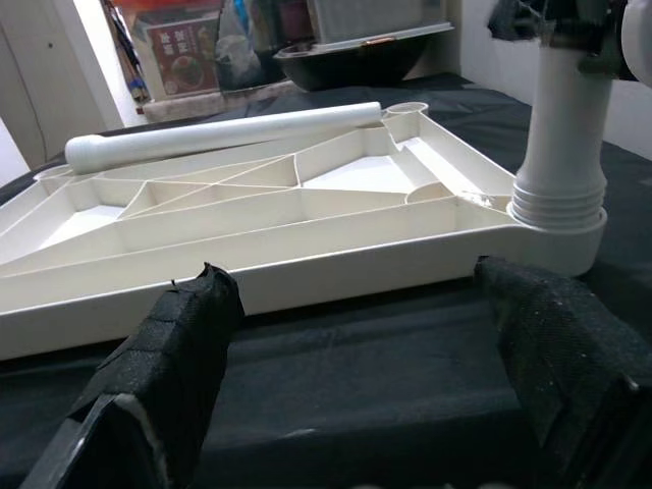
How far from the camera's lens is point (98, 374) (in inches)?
2.54

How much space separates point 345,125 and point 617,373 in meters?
0.419

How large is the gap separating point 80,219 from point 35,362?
8.82 inches

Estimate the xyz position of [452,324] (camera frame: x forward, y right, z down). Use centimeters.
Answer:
(21.0, 6.2, 4.1)

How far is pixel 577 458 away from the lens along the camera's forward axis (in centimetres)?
6.5

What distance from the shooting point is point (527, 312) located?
81 millimetres

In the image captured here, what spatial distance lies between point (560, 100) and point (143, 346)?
0.202m

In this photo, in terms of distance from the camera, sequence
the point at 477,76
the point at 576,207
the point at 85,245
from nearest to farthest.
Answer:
the point at 576,207, the point at 85,245, the point at 477,76

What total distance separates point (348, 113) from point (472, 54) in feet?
1.395

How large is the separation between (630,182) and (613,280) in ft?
0.473

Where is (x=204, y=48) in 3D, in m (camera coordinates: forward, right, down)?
(1.074, -0.324, -0.508)

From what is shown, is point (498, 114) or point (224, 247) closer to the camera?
point (224, 247)

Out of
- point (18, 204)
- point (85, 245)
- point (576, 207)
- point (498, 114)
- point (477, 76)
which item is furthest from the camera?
point (477, 76)

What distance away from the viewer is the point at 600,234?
0.712 ft

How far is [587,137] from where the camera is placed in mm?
195

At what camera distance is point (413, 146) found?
1.457ft

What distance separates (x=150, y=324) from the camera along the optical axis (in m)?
0.074

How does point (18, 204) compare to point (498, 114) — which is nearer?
point (18, 204)

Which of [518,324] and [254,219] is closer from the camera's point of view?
[518,324]

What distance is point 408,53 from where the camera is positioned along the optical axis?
0.828 m

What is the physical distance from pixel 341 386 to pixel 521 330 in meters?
0.119

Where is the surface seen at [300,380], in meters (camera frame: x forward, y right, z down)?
(0.194, -0.014, 0.064)

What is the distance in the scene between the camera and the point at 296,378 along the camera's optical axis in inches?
7.70
